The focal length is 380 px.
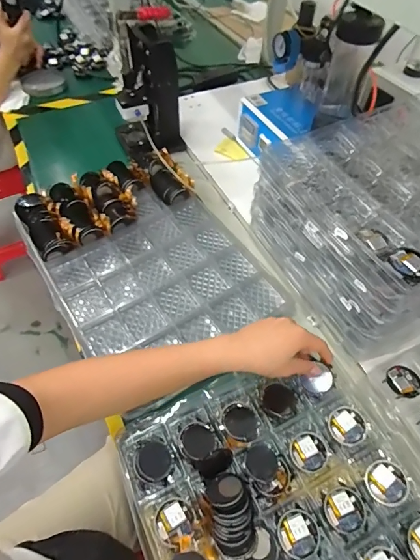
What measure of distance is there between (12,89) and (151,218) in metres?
0.642

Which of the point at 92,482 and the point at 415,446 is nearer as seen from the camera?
the point at 415,446

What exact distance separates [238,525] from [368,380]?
23.8 cm

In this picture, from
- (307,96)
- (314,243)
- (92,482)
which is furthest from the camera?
(307,96)

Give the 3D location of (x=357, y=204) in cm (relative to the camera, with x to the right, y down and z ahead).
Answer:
(20.8, -10.7, 53.0)

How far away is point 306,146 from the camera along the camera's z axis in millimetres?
586

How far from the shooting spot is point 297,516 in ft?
1.373

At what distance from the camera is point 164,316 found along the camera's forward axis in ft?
1.895

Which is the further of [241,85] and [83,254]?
[241,85]

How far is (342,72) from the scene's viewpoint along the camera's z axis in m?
0.622

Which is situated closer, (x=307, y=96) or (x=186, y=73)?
(x=307, y=96)

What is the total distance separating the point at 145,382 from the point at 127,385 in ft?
0.064

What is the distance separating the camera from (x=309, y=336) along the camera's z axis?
0.450 meters

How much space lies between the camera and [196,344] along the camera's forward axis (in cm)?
42.8

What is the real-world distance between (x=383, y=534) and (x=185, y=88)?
1035mm

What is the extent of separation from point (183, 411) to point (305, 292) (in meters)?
0.254

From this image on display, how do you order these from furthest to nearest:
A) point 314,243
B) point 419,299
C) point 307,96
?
point 307,96 → point 314,243 → point 419,299

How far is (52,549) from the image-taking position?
49.4cm

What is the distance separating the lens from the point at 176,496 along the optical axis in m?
0.425

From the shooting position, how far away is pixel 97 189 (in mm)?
674

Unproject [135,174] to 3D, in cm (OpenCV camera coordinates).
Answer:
(-14.5, -20.7, 73.9)

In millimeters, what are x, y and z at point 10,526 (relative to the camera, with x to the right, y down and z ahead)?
(-308, 381, 588)

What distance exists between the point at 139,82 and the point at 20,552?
2.624ft
